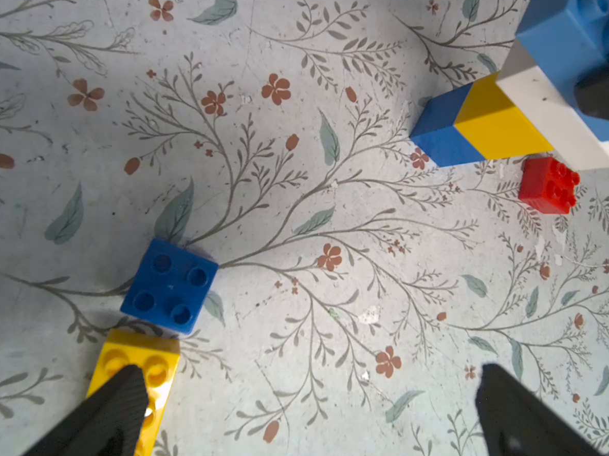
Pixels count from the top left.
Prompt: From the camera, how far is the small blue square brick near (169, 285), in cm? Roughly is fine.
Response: 15 centimetres

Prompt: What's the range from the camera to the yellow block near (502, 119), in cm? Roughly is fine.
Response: 17 centimetres

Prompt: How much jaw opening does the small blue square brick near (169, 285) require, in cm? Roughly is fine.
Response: 3 centimetres

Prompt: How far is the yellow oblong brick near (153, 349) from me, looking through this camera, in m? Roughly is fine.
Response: 0.15 metres

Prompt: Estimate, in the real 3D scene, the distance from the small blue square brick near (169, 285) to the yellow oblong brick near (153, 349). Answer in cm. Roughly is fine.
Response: 3 centimetres

